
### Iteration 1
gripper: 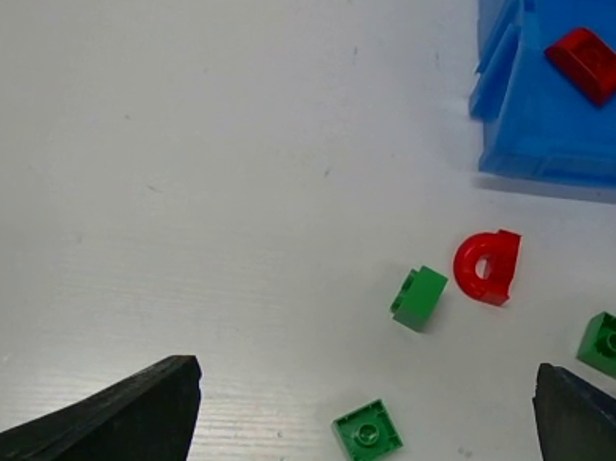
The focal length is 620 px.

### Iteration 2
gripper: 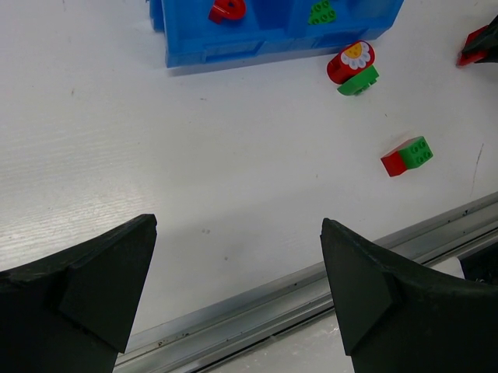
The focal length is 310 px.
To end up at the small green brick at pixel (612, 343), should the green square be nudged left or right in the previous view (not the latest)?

Right.

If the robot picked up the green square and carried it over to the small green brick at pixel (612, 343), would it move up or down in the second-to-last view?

Up.

